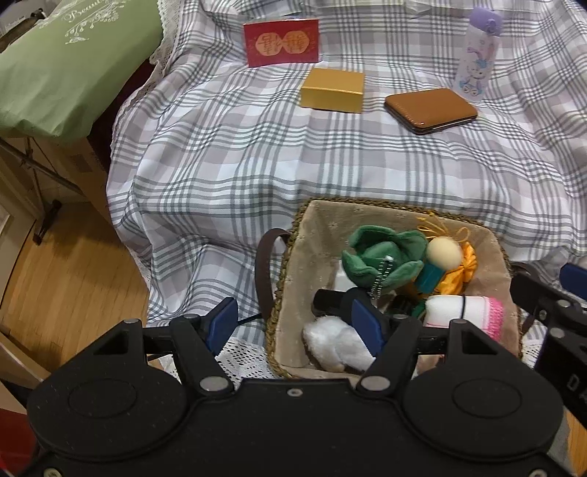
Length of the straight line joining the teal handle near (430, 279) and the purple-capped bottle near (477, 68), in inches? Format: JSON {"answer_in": 15.3}
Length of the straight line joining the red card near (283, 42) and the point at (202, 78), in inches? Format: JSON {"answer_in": 6.6}
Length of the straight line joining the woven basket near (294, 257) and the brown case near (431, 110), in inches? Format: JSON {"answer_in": 11.3}
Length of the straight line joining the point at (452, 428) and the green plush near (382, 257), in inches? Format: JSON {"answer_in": 8.1}
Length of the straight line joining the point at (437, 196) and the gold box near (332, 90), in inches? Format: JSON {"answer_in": 7.8}
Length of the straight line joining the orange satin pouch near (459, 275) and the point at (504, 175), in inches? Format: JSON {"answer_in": 5.9}
